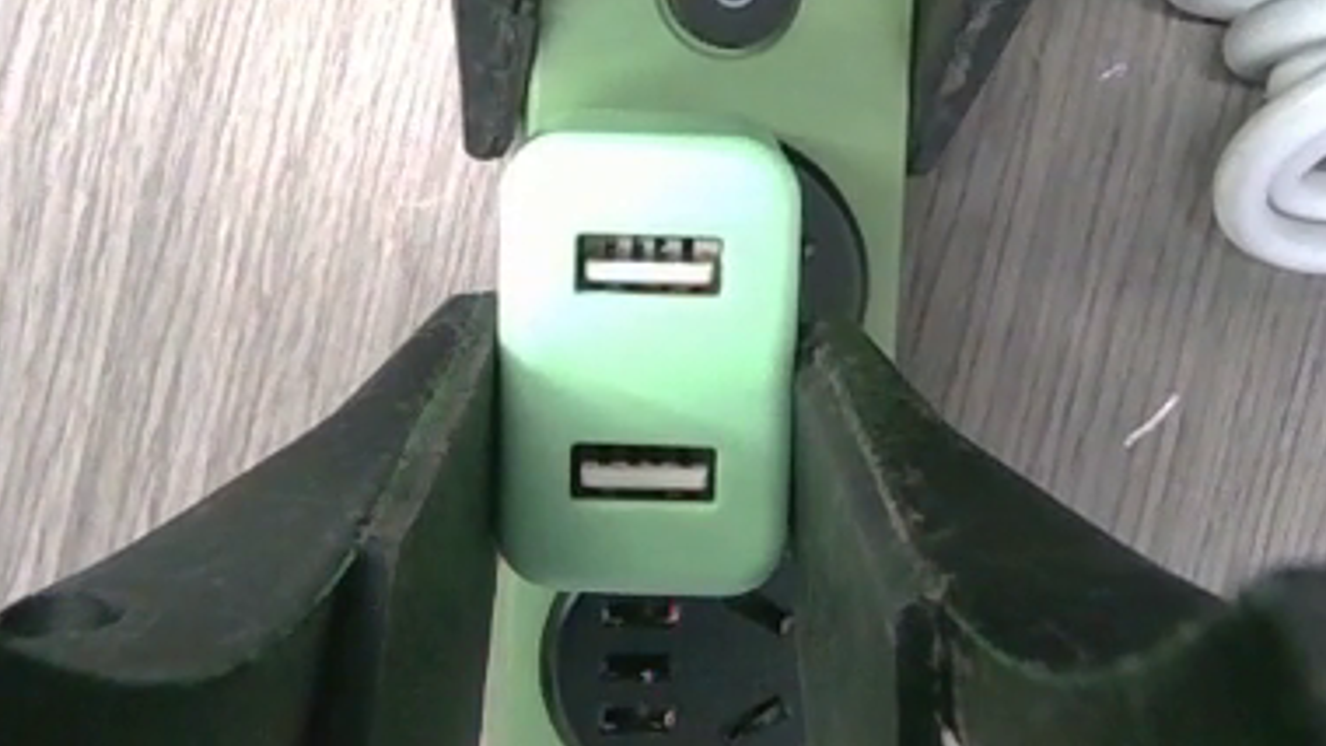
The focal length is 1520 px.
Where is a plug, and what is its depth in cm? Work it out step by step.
Location: (652, 215)
Endpoints: (649, 131), (649, 593)
Span in the image = 593 - 131 = 462 px
Actual span ~ 4.0 cm
Depth = focal length * actual span / span in the image = 1520 * 4.0 / 462 = 13.2 cm
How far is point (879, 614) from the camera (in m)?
0.086
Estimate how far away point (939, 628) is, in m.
0.072
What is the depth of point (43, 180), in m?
0.220
